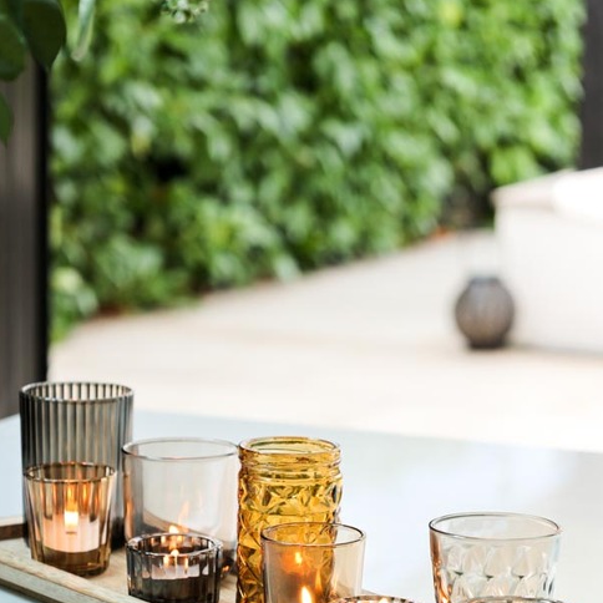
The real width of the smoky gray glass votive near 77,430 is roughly 0.08 metres.
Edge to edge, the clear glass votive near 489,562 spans 0.07 metres.
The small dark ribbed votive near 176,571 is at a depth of 1.37 metres.
